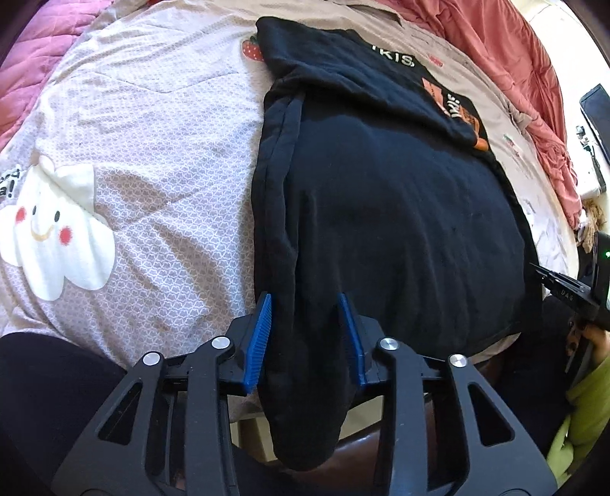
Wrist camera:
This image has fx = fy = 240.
Report the depth value at the pale cartoon-printed sheet at (x=160, y=126).
Options: 26.6 centimetres | 104.7 centimetres | 52.8 centimetres | 13.4 centimetres
13.4 centimetres
For this image, determine the depth of the black printed T-shirt at (x=400, y=213).
Options: 63.1 centimetres | 16.0 centimetres | 31.8 centimetres | 8.1 centimetres
16.0 centimetres
please estimate depth for point (x=190, y=214)
Options: 54.8 centimetres | 12.4 centimetres | 26.1 centimetres
12.4 centimetres
Compute the depth of point (x=368, y=111) in camera coordinates.
Options: 10.5 centimetres | 19.2 centimetres
19.2 centimetres
What distance is point (x=300, y=251) from the camera at?
Options: 51.3 centimetres | 101.8 centimetres | 13.1 centimetres | 25.9 centimetres
13.1 centimetres
Of point (x=415, y=163) and point (x=146, y=345), which is a longer way from the camera?
Options: point (x=415, y=163) | point (x=146, y=345)
point (x=415, y=163)
